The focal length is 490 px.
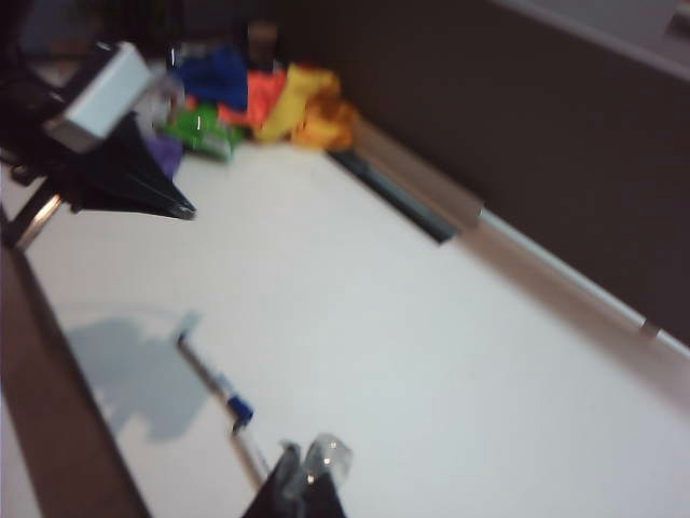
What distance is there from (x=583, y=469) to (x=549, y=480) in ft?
0.160

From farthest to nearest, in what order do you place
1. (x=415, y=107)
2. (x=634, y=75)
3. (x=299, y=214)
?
(x=415, y=107) → (x=299, y=214) → (x=634, y=75)

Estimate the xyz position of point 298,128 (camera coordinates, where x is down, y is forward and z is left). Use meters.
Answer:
(-0.271, 1.035, 0.112)

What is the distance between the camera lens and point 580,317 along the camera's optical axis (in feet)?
2.504

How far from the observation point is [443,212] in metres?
0.933

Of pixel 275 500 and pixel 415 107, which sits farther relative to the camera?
pixel 415 107

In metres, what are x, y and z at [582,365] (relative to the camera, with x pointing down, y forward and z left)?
(0.151, 0.690, -0.324)

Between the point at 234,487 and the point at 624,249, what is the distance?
62.2 cm

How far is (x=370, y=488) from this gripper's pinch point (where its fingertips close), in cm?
46.7

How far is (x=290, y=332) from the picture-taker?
0.659 meters

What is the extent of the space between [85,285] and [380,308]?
408mm

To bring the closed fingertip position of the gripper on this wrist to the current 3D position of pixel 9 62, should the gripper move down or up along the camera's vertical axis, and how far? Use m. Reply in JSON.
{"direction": "up", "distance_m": 0.172}

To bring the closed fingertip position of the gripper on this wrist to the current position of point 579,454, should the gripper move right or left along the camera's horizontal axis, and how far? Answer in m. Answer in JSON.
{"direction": "right", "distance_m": 0.277}

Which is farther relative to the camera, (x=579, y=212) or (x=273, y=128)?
(x=273, y=128)

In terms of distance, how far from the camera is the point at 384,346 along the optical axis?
664 mm

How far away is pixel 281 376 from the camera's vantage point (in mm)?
606

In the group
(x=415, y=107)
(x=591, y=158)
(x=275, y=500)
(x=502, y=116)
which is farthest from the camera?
(x=415, y=107)

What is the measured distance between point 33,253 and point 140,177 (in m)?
0.453

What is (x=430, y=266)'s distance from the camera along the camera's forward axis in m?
0.809

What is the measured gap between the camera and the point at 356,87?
104.6 cm

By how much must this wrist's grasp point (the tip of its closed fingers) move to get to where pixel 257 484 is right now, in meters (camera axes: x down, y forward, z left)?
(0.193, 0.405, 0.087)

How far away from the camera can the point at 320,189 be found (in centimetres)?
93.4

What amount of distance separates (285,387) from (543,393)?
0.335 meters

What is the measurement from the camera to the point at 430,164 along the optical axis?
0.960 meters

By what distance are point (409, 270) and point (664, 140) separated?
388 mm

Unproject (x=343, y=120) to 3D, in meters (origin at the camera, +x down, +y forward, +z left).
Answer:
(-0.300, 1.072, 0.017)

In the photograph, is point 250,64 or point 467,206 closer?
point 467,206
